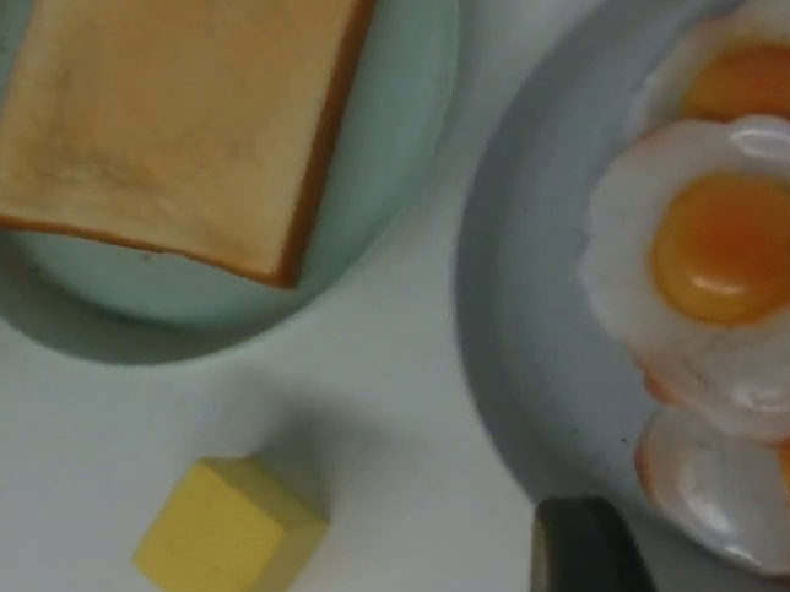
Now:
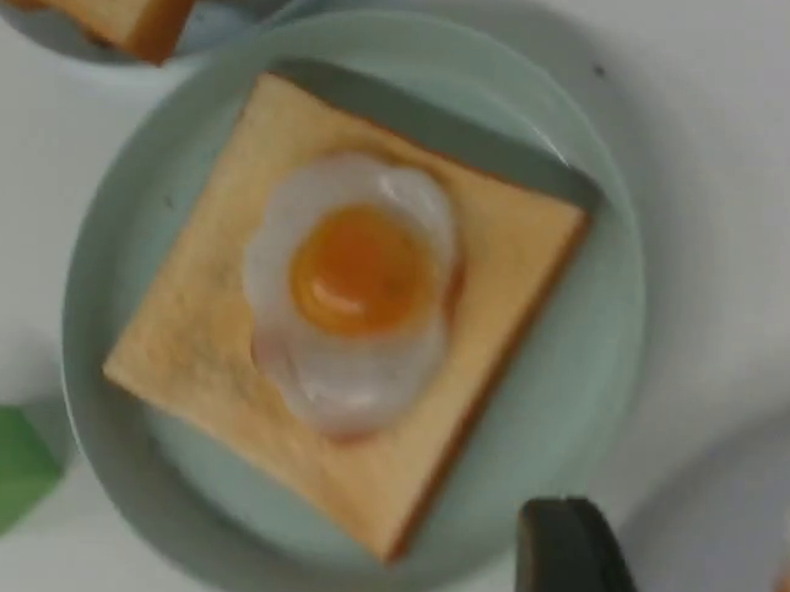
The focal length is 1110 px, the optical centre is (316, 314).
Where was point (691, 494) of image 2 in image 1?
[532, 126]
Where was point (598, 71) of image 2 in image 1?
out of view
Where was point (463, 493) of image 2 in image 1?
[336, 213]
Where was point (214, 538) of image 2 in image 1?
[114, 332]
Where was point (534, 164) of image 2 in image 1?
out of view
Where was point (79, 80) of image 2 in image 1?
out of view
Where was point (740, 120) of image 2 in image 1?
out of view
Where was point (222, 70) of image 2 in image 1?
out of view
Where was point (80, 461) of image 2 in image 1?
out of view
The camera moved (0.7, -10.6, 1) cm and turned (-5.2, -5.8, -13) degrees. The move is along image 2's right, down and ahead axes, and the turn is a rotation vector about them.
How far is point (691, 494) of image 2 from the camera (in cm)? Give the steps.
Same point in image 1: (532, 126)
Lens distortion: small
With the camera's turn undone = (532, 126) rotated by (5.2, 5.8, 13) degrees = (706, 84)
Parallax in y = 84 - 494 = -410 px
Pixels from centre = 84 - 314 = -230 px
Depth = (focal length * move down - pixels from centre * move ahead) / parallax = (1110 * (-10.6) - (-230) * 1) / (-410) = (-11766 - (-230)) / (-410) = -11536 / (-410) = 28.1 cm
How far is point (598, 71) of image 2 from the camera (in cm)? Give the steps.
Same point in image 1: out of view, so can't triangulate
Estimated depth: about 32.2 cm
